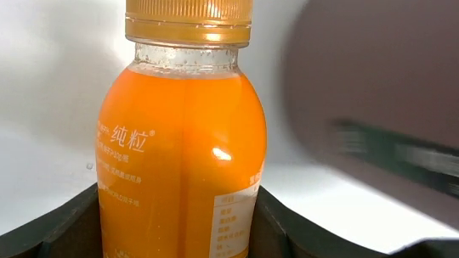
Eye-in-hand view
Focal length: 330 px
With a depth crop keeping only points farther than some threshold, which of the dark label at column 429, row 164 or the orange bottle at column 182, row 130 could be kept while the other is removed?
the dark label

If I want to set a napkin beside the dark label at column 429, row 164 on the side away from the orange bottle at column 182, row 130, which side of the dark label at column 429, row 164 is that in the image, right or left?
right

If a point cloud filter discards everything nearer than a cutoff distance, which of the orange bottle at column 182, row 130 or the dark label at column 429, row 164 could survive while the other is cut?
the dark label

If the orange bottle at column 182, row 130 slid into the dark label at column 429, row 164, which way would the dark label at column 429, row 164 get knocked from the camera's view, right or left?
right

